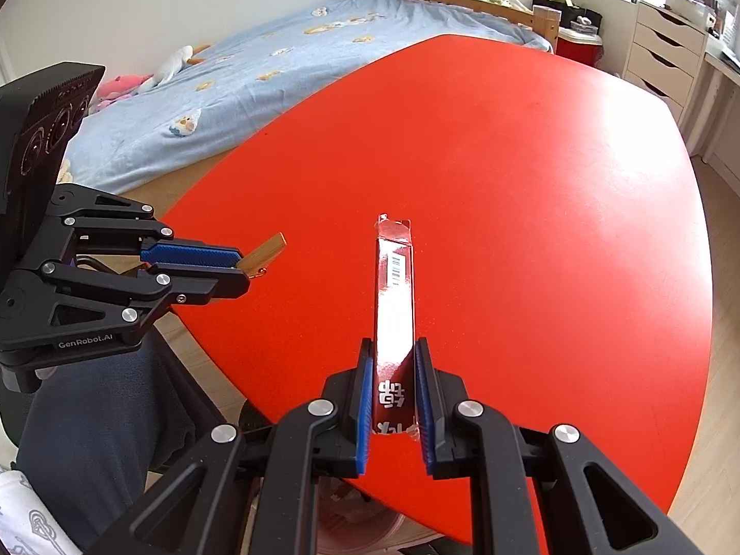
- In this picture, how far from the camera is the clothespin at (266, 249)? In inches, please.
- Close to 6.4 inches.
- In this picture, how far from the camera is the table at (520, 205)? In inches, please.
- Close to 9.4 inches.
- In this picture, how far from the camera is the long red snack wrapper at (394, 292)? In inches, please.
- Close to 4.9 inches.
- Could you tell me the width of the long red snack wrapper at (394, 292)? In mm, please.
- Just about 15 millimetres.
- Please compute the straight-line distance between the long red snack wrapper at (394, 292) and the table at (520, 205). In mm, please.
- It's about 166 millimetres.
